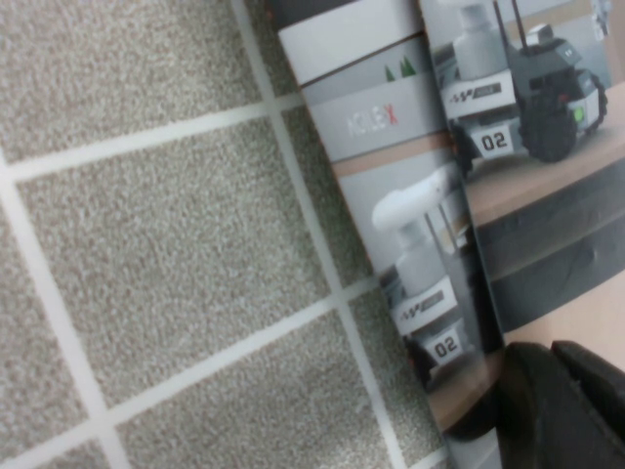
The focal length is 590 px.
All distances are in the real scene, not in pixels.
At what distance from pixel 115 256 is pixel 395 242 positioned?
47 mm

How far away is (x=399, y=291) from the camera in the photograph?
10.5 cm

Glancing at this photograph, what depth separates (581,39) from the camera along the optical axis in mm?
109

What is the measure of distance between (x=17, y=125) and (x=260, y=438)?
5.6 centimetres

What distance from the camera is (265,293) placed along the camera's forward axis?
9.2 centimetres

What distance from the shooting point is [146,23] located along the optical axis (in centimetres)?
8.4

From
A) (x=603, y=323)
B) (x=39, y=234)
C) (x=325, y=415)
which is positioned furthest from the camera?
(x=603, y=323)

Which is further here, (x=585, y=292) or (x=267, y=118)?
(x=585, y=292)

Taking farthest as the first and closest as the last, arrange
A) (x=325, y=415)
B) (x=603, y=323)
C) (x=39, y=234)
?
(x=603, y=323) → (x=325, y=415) → (x=39, y=234)

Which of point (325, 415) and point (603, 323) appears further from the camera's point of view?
point (603, 323)

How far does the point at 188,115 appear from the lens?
0.087 m

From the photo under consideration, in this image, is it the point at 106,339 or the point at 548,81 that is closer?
the point at 106,339

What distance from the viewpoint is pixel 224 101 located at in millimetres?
91

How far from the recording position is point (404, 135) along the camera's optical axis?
0.324 feet

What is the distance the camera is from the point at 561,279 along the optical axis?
0.386 feet

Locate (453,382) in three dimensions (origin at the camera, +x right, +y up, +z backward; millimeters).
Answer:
(27, -26, -110)

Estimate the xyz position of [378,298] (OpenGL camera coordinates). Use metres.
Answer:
(0.012, -0.010, -0.106)

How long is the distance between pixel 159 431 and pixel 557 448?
0.173 ft

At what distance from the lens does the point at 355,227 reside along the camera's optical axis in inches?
4.06

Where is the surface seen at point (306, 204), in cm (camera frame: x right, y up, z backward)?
(0.0, 0.6, -9.8)

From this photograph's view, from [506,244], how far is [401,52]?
1.61 inches

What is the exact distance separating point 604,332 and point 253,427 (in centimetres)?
8.0

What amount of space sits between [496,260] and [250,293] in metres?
0.048
